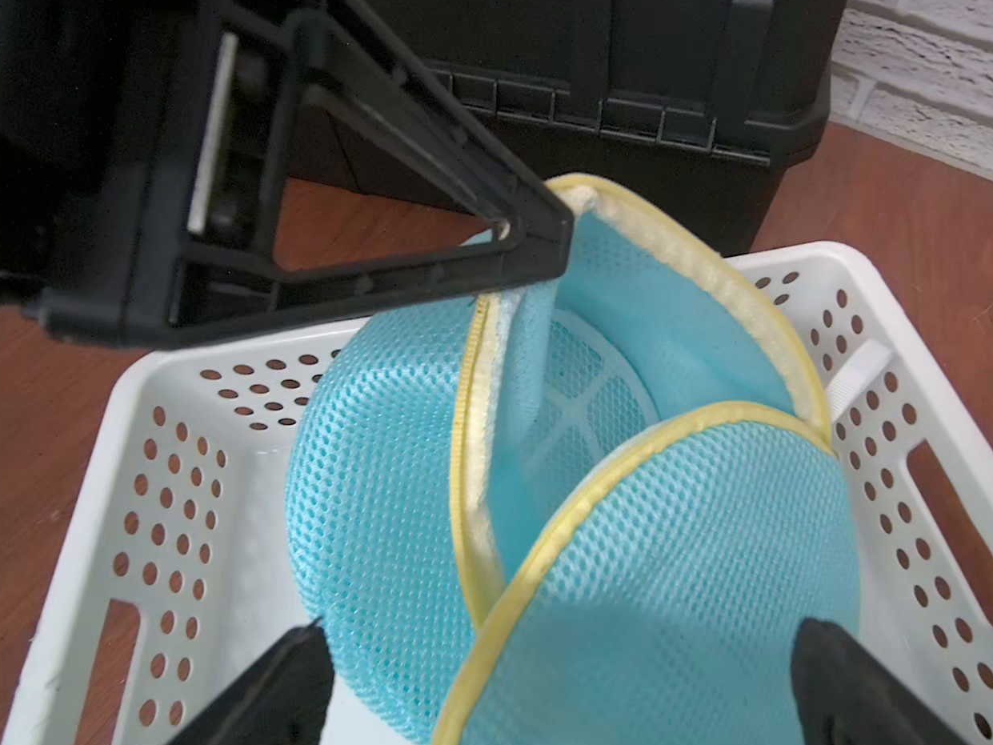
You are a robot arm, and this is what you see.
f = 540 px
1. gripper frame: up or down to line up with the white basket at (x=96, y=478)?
Down
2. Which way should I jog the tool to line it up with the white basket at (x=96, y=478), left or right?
Left
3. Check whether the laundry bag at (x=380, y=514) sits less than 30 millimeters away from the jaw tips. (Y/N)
N
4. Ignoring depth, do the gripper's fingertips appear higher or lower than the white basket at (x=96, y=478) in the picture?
Lower
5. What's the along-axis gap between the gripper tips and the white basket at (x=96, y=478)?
Around 9.6 centimeters
